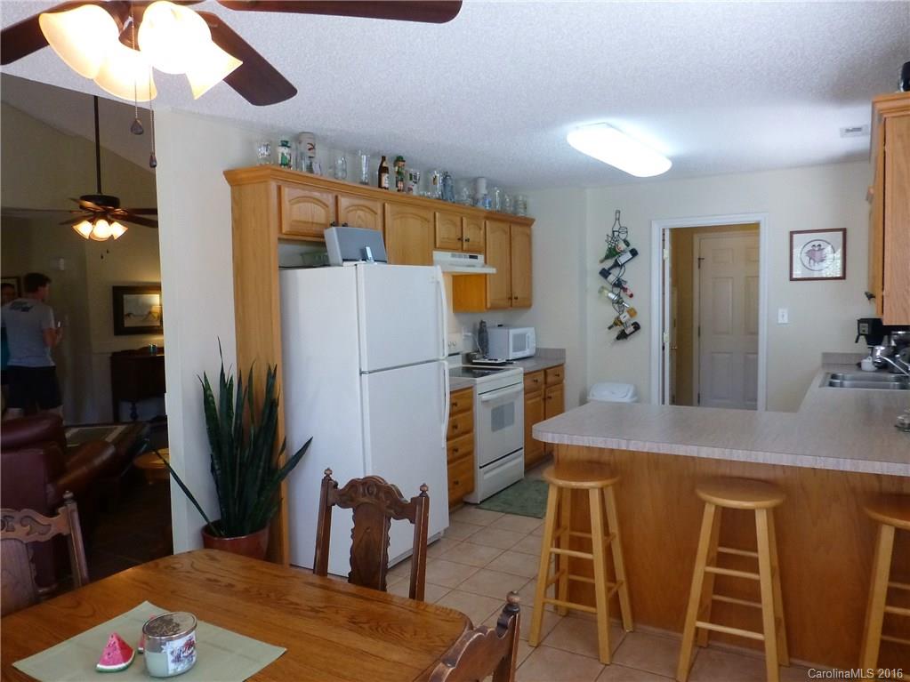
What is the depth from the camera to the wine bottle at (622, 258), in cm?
545.7
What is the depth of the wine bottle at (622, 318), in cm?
543.6
